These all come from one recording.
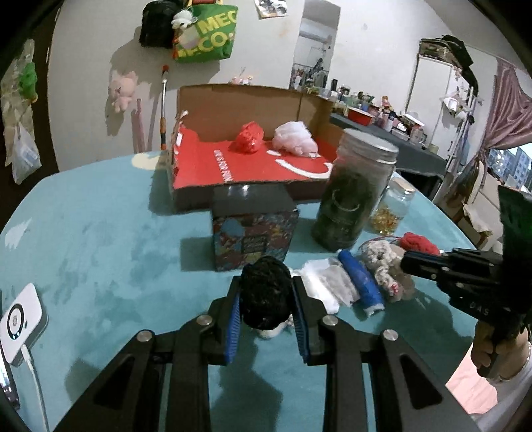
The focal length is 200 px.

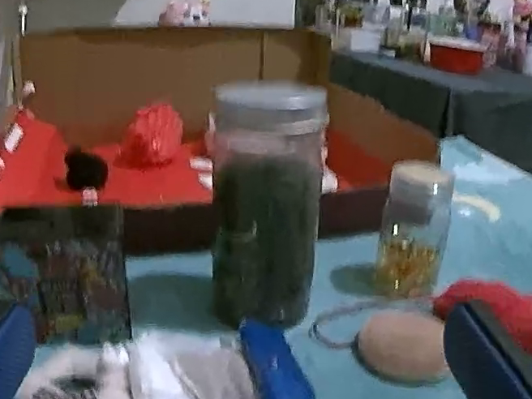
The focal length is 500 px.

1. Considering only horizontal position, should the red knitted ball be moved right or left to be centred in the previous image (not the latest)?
left
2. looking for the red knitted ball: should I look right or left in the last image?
left
